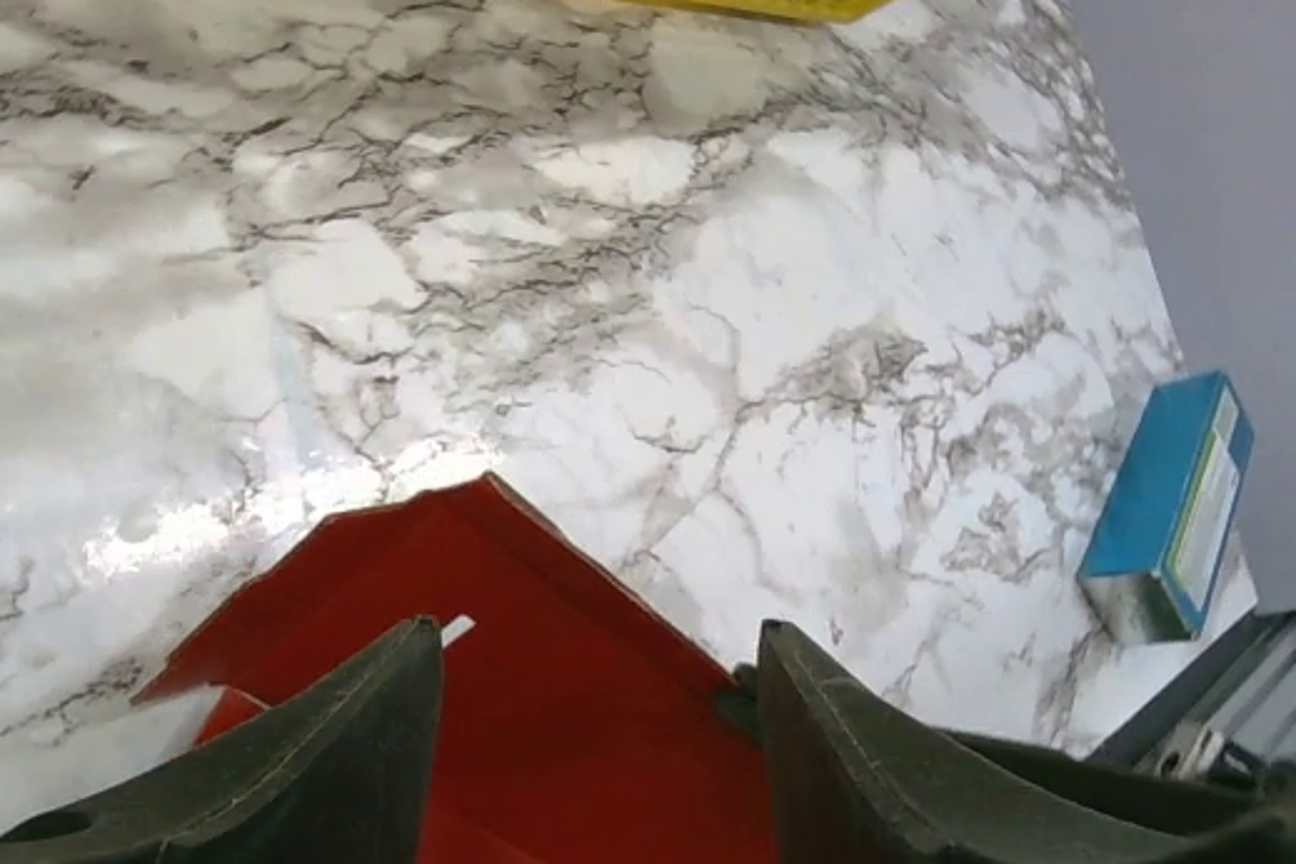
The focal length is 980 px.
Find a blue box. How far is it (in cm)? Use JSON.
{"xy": [1157, 550], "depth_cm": 47.1}
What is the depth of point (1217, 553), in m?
0.503
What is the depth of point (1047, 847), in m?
0.066
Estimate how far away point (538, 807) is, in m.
0.245
